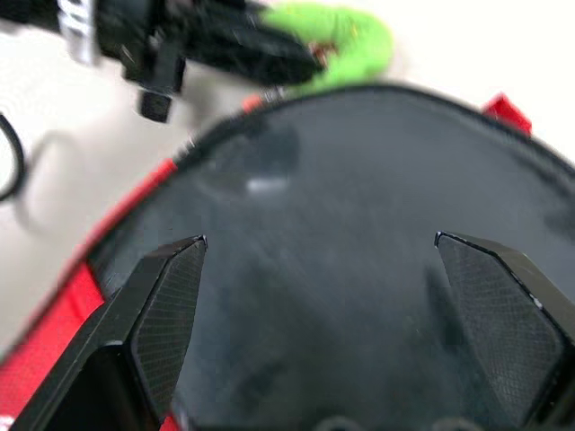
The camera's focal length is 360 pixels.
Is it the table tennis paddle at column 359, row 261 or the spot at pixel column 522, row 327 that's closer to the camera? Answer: spot at pixel column 522, row 327
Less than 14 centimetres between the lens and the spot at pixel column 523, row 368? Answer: Yes
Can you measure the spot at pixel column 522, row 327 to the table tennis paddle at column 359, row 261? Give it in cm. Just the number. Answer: 7.2
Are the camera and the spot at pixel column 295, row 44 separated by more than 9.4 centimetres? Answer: Yes
